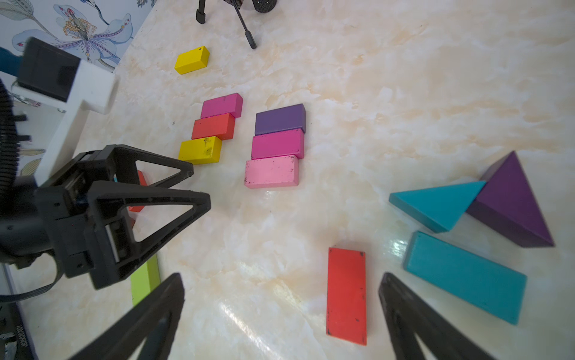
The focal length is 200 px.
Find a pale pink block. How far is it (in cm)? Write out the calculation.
Location: (272, 171)
Endpoints: (270, 158), (272, 187)
Size in pixels = sqrt((272 - 270)^2 + (187 - 158)^2) = 29 px
Real size ≈ 3.1 cm
Distance = focal length * real size / size in pixels = 200 * 3.1 / 29 = 21.4 cm
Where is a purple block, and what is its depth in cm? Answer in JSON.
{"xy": [282, 119], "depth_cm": 23.4}
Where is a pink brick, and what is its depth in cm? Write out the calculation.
Location: (284, 143)
Endpoints: (277, 132), (277, 156)
Size in pixels = 156 - 132 = 24 px
Real size ≈ 2.6 cm
Distance = focal length * real size / size in pixels = 200 * 2.6 / 24 = 21.7 cm
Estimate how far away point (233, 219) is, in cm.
23.6
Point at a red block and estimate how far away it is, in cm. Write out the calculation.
Location: (346, 326)
Endpoints: (327, 296), (365, 297)
Size in pixels = sqrt((365 - 327)^2 + (297 - 296)^2) = 38 px
Real size ≈ 2.9 cm
Distance = focal length * real size / size in pixels = 200 * 2.9 / 38 = 15.3 cm
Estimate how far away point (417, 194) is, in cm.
14.8
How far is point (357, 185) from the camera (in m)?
0.195
